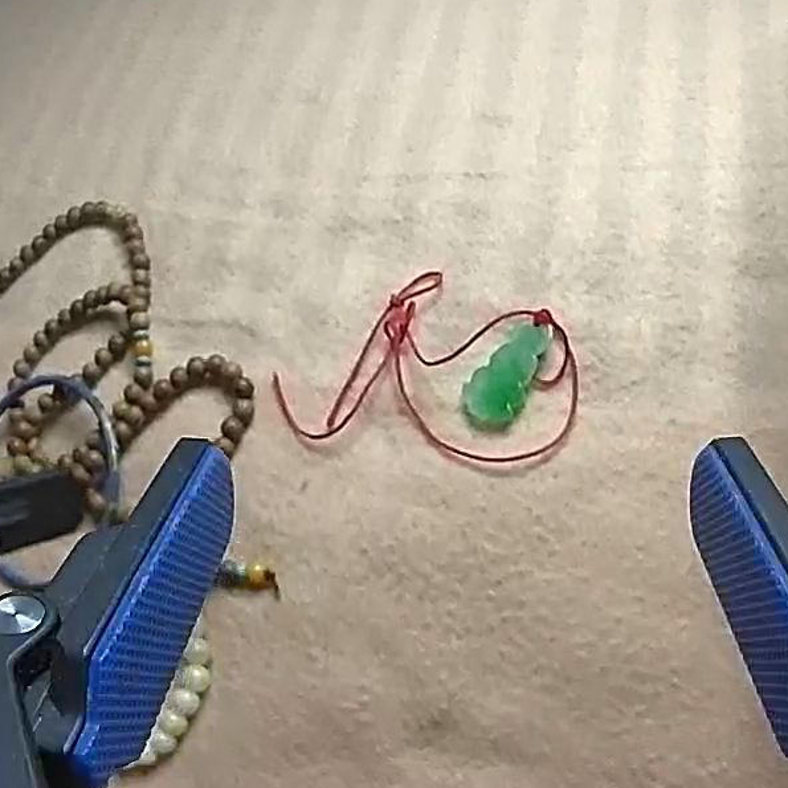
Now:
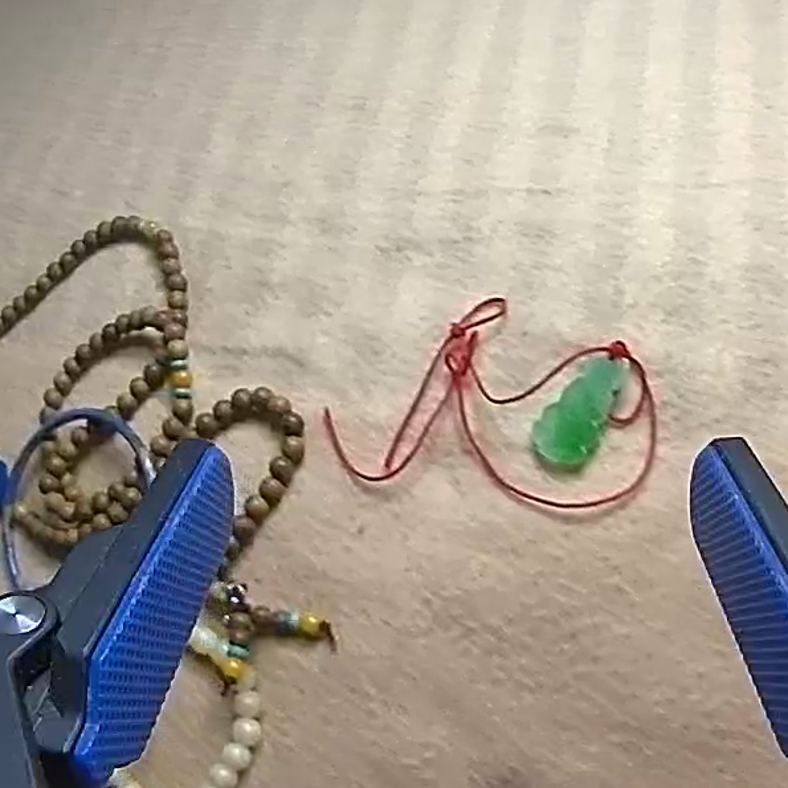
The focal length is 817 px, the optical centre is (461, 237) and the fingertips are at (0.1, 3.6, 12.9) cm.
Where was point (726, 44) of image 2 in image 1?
[655, 40]
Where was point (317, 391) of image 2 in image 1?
[266, 358]
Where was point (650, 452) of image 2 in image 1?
[572, 411]
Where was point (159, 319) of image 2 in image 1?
[124, 294]
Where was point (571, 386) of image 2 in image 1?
[499, 351]
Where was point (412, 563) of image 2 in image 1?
[350, 515]
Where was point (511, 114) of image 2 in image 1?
[452, 105]
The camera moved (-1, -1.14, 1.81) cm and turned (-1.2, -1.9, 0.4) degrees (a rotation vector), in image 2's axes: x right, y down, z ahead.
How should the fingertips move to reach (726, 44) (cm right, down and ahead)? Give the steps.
In image 1: (655, 40)
Lens distortion: too large to triangulate
Depth: about 24.5 cm
Right of the camera: about 8.4 cm
Down from the camera: about -6.1 cm
From the fingertips = (right, down, depth) - fingertips = (8.4, -6.1, 24.5) - (0.1, 3.6, 12.9) = (8.3, -9.7, 11.6) cm
If I closed now, would that point be between the fingertips? no
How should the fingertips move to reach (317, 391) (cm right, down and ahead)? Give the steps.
In image 1: (266, 358)
Lens distortion: small
Without the rotation = (266, 358) rotated by (1.2, 1.9, -0.4) degrees = (296, 341)
Disparity in y = 341 - 391 = -50 px
Pixels from centre = 341 - 237 = 104 px
Depth = (focal length * move down - pixels from centre * move ahead) / disparity = (817 * (-1.14) - 104 * 1.81) / (-50) = (-931.38 - 188.24) / (-50) = -1119.62 / (-50) = 22.4 cm
Right of the camera: about -4.1 cm
Down from the camera: about 4.3 cm
From the fingertips = (right, down, depth) - fingertips = (-4.1, 4.3, 22.4) - (0.1, 3.6, 12.9) = (-4.2, 0.7, 9.5) cm
If I closed now, would that point be between the fingertips? no
